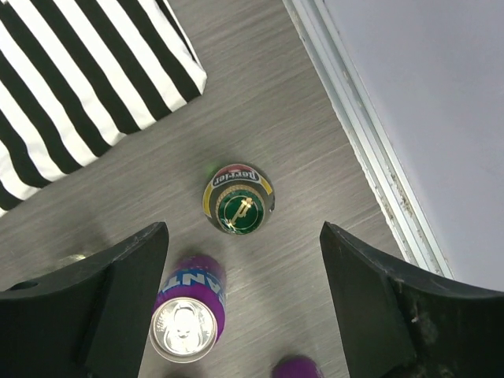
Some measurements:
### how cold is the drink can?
can't tell from a photo

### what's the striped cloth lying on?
a grey wood-look surface

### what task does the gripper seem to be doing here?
probably reaching to pick something up

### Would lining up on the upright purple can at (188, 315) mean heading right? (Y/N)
N

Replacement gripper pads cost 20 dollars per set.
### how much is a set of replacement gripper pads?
A set costs 20 dollars.

